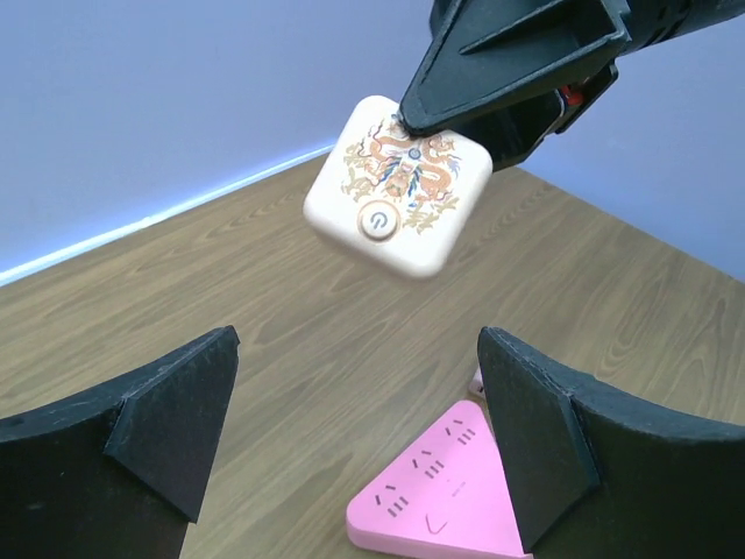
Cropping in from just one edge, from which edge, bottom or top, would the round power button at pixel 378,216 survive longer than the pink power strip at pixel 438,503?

bottom

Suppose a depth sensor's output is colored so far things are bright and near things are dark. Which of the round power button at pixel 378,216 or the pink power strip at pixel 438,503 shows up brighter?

the pink power strip

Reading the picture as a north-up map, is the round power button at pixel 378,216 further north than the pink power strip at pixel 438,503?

yes

